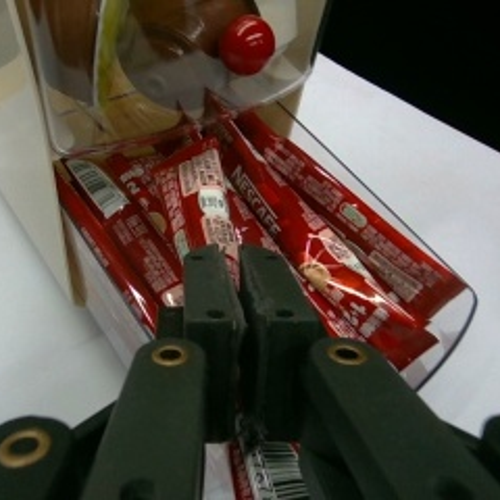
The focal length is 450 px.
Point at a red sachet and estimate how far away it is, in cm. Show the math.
Location: (409, 271)
Endpoints: (246, 137), (446, 303)
Apparent size = √((446 − 246)² + (303 − 137)²) = 260 px
Physical size ≈ 11.6 cm
Distance from the camera = focal length × physical size ÷ apparent size = 450 × 11.6 ÷ 260 = 20.1 cm
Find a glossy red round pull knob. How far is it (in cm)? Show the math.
Location: (246, 46)
Endpoints: (229, 27), (265, 63)
Apparent size = √((265 − 229)² + (63 − 27)²) = 51 px
Physical size ≈ 1.6 cm
Distance from the camera = focal length × physical size ÷ apparent size = 450 × 1.6 ÷ 51 = 14.1 cm
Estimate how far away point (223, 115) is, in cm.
17.2
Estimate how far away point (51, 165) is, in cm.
15.0
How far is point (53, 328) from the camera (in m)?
0.225
